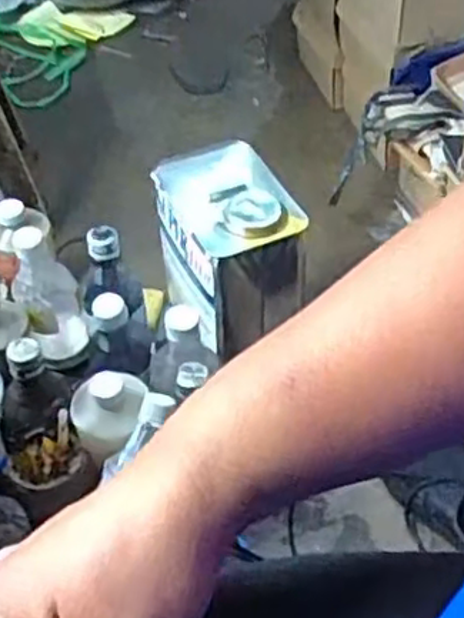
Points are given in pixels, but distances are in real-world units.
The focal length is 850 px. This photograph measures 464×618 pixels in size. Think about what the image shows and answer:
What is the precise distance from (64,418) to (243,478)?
492mm

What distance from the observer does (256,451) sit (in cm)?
28.0

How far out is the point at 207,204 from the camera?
835 mm

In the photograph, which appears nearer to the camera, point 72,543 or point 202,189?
point 72,543

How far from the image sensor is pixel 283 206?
825 millimetres

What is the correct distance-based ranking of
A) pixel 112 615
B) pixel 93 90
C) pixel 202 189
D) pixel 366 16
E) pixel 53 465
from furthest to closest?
pixel 93 90, pixel 366 16, pixel 202 189, pixel 53 465, pixel 112 615

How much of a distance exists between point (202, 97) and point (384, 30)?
358mm

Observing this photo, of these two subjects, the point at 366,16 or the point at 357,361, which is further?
the point at 366,16

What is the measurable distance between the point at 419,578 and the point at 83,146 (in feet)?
3.61

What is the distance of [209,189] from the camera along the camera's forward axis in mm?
846

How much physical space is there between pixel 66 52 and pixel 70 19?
11.1cm

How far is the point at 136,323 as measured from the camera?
0.90 meters

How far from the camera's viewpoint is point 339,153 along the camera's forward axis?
4.146 feet

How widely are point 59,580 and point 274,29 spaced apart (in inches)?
51.35

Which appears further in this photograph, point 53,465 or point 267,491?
point 53,465

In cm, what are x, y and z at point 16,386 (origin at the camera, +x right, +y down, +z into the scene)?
(-19.3, 7.0, 77.9)

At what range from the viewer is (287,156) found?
123.8 centimetres

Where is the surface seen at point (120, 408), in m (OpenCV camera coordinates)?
(-0.100, 0.091, 0.774)

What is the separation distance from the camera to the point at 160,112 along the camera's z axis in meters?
1.35

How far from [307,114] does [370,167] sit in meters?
0.24

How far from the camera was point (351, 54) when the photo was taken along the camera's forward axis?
3.885 ft

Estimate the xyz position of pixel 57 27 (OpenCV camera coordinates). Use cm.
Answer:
(-29.0, -47.1, 147.7)

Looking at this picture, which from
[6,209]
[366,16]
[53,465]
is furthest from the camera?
[366,16]
